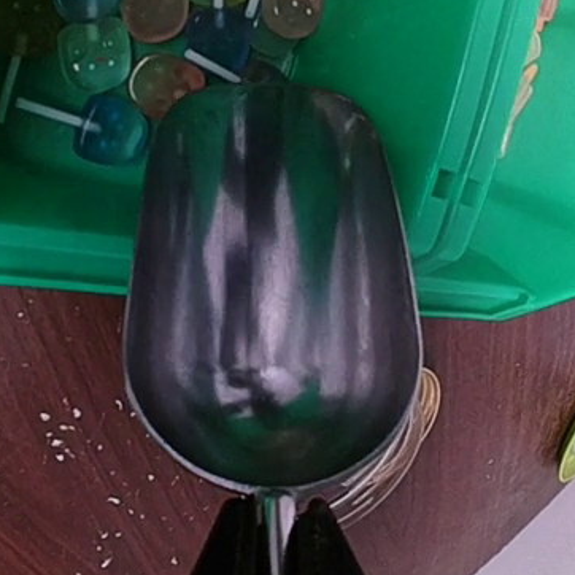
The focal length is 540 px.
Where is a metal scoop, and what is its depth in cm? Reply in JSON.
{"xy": [272, 342], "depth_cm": 9.7}
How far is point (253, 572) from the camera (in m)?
0.07
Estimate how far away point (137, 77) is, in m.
0.15
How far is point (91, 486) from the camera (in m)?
0.21
